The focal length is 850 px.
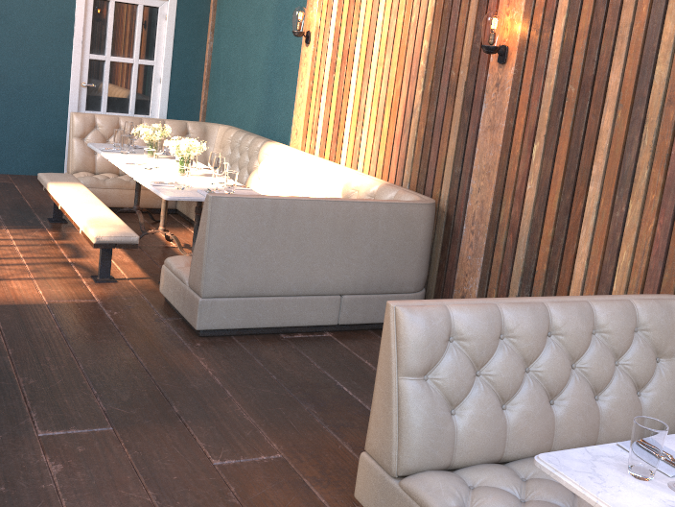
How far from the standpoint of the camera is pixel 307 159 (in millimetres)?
7159

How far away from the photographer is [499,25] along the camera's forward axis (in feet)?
16.7

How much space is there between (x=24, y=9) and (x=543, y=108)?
20.5 feet

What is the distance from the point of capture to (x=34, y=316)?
4.97 m

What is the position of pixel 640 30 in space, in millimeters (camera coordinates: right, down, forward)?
(1531, -1131, 4314)

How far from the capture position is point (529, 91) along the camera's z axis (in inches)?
198

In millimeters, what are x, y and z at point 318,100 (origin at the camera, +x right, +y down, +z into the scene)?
(-164, -1338, 7362)

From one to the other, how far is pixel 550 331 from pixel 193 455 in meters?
1.56

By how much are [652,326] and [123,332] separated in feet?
9.39

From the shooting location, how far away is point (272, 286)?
5.12 metres

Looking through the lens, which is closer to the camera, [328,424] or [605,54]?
[328,424]

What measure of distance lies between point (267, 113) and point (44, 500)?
19.2 feet

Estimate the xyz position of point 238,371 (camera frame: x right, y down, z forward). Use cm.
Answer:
(-54, 63, 458)

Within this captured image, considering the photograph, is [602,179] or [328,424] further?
[602,179]

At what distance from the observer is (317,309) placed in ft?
17.4

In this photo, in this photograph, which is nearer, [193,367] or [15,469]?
[15,469]

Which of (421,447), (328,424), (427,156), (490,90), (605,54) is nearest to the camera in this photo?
(421,447)

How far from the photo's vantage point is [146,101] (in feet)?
32.1

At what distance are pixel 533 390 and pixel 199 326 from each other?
7.39ft

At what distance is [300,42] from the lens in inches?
308

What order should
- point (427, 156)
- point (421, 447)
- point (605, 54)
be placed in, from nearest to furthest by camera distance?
point (421, 447)
point (605, 54)
point (427, 156)

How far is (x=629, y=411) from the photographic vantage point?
3569 millimetres

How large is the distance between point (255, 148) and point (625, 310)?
16.4ft
